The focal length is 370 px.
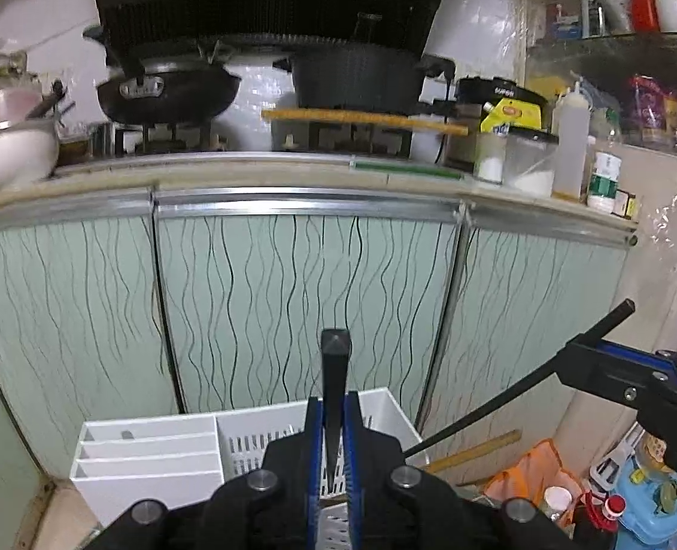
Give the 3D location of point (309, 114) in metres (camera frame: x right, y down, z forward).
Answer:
(-0.050, -0.292, 0.620)

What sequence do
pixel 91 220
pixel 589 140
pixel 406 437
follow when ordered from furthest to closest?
pixel 589 140, pixel 91 220, pixel 406 437

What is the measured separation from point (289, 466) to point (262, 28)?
1.048 metres

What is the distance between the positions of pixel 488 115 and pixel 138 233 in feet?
2.525

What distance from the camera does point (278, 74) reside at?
92.8cm

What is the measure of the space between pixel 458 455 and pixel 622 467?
0.726 metres

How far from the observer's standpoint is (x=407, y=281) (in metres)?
0.563

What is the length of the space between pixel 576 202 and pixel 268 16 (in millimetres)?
857

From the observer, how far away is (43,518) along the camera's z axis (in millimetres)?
554

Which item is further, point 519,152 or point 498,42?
point 498,42

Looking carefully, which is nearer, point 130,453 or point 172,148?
point 130,453

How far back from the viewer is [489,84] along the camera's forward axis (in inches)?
30.20

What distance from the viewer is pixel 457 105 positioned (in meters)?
0.870

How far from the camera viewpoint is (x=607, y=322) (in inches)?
4.85

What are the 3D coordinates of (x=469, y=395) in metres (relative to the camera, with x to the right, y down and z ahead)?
(0.257, 0.227, 0.655)

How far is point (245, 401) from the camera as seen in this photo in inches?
23.76

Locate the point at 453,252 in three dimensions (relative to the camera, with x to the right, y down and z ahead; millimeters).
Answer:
(178, -37, 555)

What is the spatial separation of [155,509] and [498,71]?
4.253 ft

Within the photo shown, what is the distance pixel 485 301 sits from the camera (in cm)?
58.0

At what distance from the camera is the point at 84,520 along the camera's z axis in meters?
0.600

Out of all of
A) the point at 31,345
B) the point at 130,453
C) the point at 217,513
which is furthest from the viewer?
the point at 31,345

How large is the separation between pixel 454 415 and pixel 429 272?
12.26 inches

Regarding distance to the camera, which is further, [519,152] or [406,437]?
[519,152]
